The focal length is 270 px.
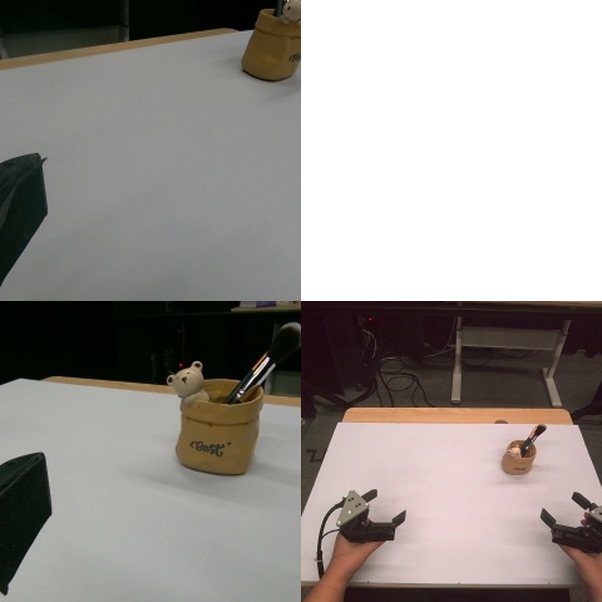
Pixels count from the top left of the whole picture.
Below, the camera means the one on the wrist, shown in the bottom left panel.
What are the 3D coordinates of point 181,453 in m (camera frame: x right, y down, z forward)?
(0.032, 0.002, 0.283)

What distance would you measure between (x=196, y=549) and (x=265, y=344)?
163.1cm

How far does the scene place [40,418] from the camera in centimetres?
45.3

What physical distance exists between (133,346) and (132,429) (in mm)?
1274

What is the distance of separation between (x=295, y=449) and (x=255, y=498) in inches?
4.03

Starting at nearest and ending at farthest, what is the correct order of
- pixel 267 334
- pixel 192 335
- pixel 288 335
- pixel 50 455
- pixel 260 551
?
1. pixel 260 551
2. pixel 288 335
3. pixel 50 455
4. pixel 267 334
5. pixel 192 335

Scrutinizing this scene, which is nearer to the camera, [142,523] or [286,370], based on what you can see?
[142,523]

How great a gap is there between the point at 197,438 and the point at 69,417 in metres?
0.260

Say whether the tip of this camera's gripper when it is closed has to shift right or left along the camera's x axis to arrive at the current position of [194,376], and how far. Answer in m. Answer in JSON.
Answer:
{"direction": "right", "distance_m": 0.028}

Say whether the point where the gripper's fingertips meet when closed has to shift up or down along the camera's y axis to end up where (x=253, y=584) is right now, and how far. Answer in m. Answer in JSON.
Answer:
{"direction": "down", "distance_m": 0.077}

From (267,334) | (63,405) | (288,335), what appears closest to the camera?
(288,335)

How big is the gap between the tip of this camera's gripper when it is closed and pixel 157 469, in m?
0.183

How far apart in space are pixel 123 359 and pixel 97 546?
1425 millimetres

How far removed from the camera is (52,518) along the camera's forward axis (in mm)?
246

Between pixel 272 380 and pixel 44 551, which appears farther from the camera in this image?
pixel 272 380

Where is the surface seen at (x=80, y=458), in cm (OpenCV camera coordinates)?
(-8.4, 0.8, 33.1)

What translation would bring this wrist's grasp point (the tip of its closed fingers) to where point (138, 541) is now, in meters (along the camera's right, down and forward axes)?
(-0.021, 0.062, 0.101)

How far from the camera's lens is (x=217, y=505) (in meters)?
0.237

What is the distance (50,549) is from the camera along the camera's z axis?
0.707ft

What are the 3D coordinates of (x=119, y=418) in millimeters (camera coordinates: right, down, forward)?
(-47, -52, 424)

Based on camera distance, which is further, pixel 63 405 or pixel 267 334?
pixel 267 334

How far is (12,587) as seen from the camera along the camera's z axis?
7.50 inches

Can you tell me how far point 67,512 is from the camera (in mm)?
250

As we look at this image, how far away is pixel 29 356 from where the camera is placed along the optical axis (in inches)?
55.60

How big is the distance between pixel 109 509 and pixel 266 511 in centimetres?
13.6

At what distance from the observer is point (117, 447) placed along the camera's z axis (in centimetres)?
34.7

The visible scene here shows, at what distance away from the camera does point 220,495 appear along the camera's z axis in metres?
0.249
